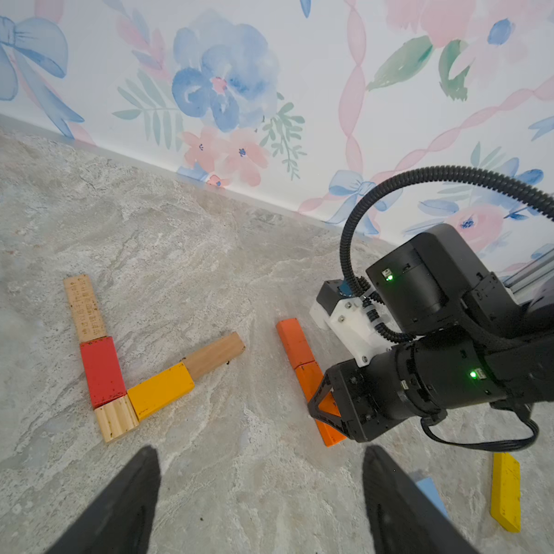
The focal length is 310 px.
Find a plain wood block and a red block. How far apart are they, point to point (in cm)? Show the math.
Plain wood block: at (80, 293), depth ≈ 33.0 cm
Red block: at (99, 351), depth ≈ 30.6 cm
Difference across the image ≈ 6.2 cm
Depth difference = 33.0 − 30.6 = 2.4 cm
Total distance = √(difference across the image² + depth difference²) = √(6.2² + 2.4²) = 6.6 cm
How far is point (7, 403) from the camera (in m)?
0.268
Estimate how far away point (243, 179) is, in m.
0.559
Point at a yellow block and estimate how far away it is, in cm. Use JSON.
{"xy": [172, 383], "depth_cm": 31.6}
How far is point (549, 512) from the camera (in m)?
0.437
